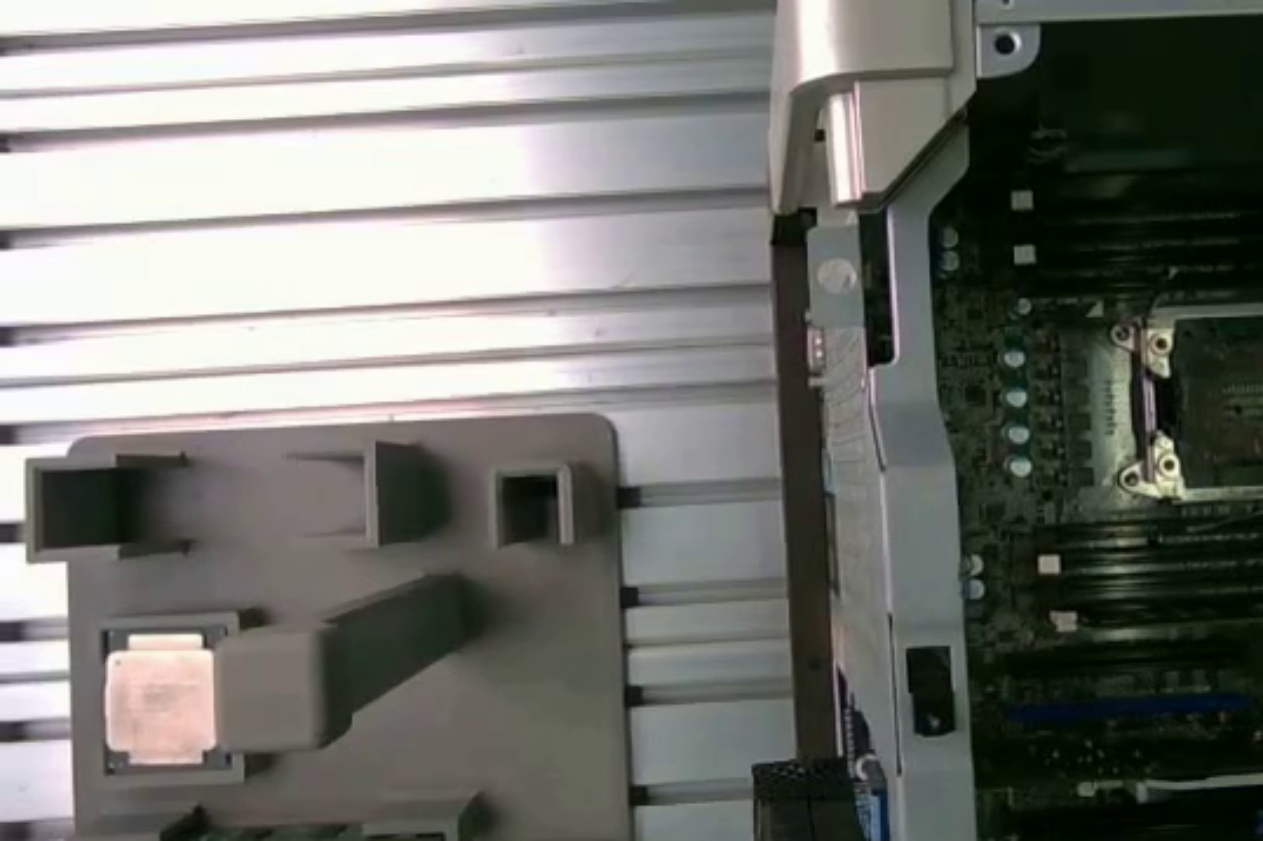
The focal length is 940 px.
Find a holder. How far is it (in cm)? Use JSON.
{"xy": [566, 668], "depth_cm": 36.9}
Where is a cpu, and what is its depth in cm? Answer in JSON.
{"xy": [163, 703], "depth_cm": 35.1}
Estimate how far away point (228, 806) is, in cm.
36.5
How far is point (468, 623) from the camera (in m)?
0.370
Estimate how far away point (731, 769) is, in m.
0.372
